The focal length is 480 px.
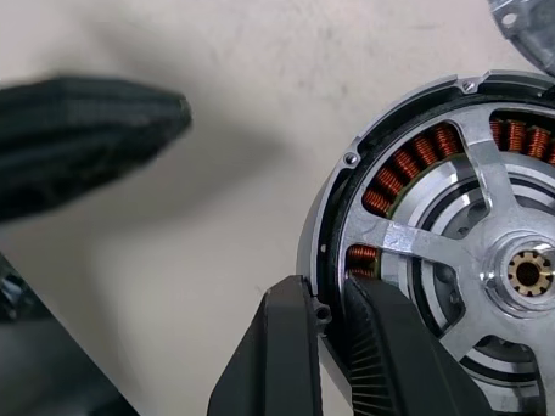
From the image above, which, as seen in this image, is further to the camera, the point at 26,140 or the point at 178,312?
the point at 178,312

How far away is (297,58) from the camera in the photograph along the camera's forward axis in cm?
18.1

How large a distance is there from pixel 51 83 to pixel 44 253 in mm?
82

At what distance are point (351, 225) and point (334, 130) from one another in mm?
76

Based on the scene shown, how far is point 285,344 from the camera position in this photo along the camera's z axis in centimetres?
7.0

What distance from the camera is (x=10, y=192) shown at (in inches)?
4.04

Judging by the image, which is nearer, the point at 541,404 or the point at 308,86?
the point at 541,404

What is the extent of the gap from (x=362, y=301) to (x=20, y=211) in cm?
8.2

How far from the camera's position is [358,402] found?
7.8 centimetres

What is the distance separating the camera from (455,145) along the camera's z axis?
10.6cm

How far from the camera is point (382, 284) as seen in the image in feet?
0.275

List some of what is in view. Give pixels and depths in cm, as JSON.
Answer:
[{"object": "rotor", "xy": [525, 271], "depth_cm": 9.4}]

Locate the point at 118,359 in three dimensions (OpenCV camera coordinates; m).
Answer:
(-0.051, 0.049, 0.151)

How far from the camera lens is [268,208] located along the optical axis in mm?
161

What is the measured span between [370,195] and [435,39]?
9.7 cm

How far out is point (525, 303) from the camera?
9.2 centimetres

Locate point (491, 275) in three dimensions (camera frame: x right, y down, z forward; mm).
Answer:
(42, 13, 93)

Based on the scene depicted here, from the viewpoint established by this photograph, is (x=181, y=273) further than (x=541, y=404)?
Yes
